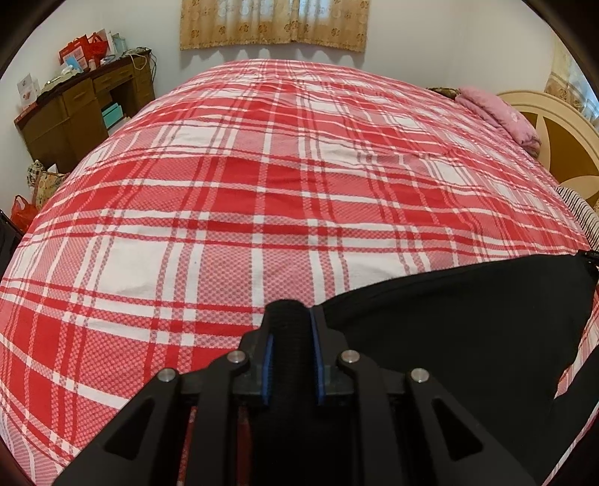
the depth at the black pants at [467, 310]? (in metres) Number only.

0.122

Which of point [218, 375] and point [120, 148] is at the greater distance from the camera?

point [120, 148]

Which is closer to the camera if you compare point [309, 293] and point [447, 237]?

point [309, 293]

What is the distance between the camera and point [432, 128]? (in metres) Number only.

0.348

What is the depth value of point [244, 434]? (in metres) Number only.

0.076

